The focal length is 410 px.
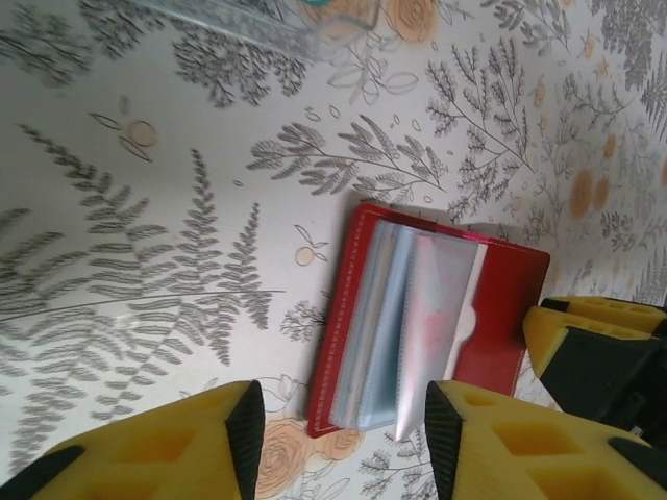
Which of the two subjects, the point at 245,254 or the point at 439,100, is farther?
the point at 439,100

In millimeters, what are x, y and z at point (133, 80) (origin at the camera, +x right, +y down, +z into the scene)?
(-58, -49, 115)

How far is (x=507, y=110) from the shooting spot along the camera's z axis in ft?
0.757

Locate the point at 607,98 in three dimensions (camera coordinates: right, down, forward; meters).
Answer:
(0.208, -0.117, 0.309)

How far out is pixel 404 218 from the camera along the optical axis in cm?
18.9

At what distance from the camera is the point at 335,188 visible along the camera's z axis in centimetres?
16.7

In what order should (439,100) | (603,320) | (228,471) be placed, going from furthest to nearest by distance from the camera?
(603,320) > (439,100) > (228,471)

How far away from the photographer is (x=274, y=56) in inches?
5.49

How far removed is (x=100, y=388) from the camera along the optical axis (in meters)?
0.126

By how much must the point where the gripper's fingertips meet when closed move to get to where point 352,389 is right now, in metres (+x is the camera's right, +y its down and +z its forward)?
(0.005, 0.028, 0.088)

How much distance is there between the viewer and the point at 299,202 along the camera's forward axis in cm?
15.8

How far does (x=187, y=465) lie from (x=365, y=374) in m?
0.129

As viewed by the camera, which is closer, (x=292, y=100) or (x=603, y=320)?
(x=292, y=100)

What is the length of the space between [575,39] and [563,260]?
0.159 meters

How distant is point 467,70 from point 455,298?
0.379 ft

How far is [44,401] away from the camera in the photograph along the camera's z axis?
0.386 ft

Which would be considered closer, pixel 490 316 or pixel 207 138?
pixel 207 138

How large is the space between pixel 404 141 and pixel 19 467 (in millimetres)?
181

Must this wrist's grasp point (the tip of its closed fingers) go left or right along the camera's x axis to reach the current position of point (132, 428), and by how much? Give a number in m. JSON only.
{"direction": "left", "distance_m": 0.038}

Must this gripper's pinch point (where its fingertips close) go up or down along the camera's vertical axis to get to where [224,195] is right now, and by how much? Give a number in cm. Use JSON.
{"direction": "up", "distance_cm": 5.3}

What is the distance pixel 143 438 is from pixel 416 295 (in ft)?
0.449

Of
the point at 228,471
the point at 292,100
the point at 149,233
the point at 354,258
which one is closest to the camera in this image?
the point at 228,471

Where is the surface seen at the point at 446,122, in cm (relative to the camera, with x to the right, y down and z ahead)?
(5.4, -6.4, 20.1)

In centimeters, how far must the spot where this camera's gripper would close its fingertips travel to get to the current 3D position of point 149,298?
7.4

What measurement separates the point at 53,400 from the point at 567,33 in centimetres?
32.3

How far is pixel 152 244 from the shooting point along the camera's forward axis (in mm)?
127

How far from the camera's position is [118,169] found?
4.62 inches
